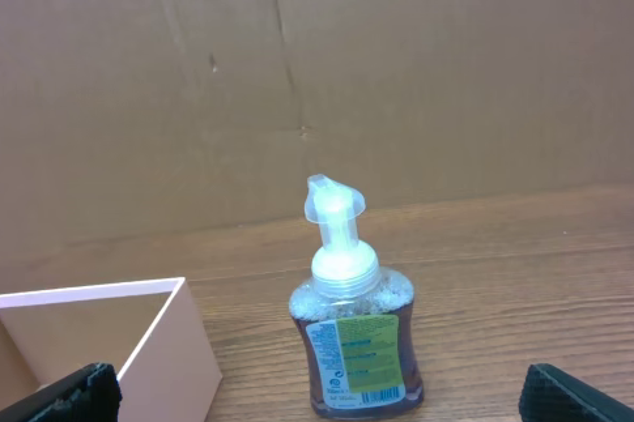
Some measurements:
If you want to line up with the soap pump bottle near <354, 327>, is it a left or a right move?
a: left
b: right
b: right

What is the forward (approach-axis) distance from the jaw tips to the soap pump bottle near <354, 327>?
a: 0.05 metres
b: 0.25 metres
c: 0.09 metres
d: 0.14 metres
d: 0.14 metres

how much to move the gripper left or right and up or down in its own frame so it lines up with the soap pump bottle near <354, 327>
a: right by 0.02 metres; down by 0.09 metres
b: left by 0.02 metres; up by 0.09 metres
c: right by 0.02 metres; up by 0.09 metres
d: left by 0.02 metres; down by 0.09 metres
a: right by 0.02 metres; down by 0.09 metres

